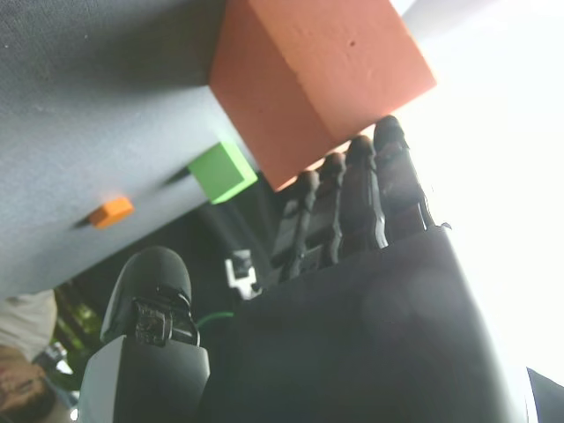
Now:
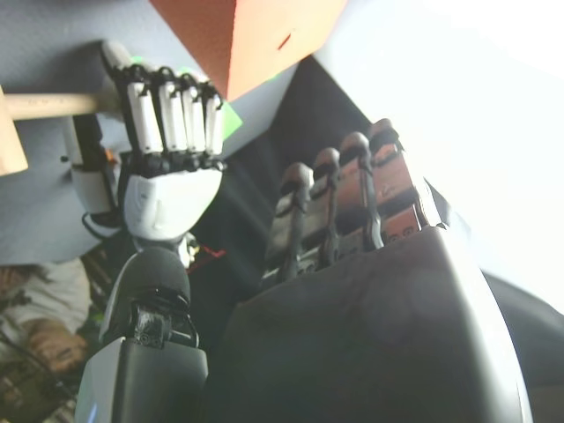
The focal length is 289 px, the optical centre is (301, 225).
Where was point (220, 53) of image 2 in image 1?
[291, 164]
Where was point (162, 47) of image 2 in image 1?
[207, 120]
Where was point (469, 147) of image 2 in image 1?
[453, 212]
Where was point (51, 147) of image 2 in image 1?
[80, 201]
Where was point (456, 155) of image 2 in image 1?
[441, 217]
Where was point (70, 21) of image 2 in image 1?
[142, 108]
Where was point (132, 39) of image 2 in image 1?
[186, 116]
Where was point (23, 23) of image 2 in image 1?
[104, 111]
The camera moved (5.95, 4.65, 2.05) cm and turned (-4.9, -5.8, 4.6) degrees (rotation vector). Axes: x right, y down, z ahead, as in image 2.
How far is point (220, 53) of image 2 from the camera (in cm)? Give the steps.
In image 1: (291, 164)
Lens distortion: small
Corrected for the turn = (291, 164) rotated by (4.9, 5.8, -4.6) degrees = (314, 137)
Parallax in x = 314 - 220 = 94 px
Pixels from centre = 314 - 301 = 13 px
Depth = (focal length * move right - pixels from centre * move ahead) / parallax = (289 * 5.95 - 13 * 2.05) / 94 = (1719.55 - 26.65) / 94 = 1692.9 / 94 = 18.0 cm
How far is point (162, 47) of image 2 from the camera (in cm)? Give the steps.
In image 1: (207, 120)
Lens distortion: small
Corrected for the turn = (207, 120) rotated by (4.9, 5.8, -4.6) degrees = (227, 102)
Parallax in x = 227 - 162 = 65 px
Pixels from centre = 227 - 301 = -74 px
Depth = (focal length * move right - pixels from centre * move ahead) / parallax = (289 * 5.95 - (-74) * 2.05) / 65 = (1719.55 - (-151.7)) / 65 = 1871.25 / 65 = 28.8 cm
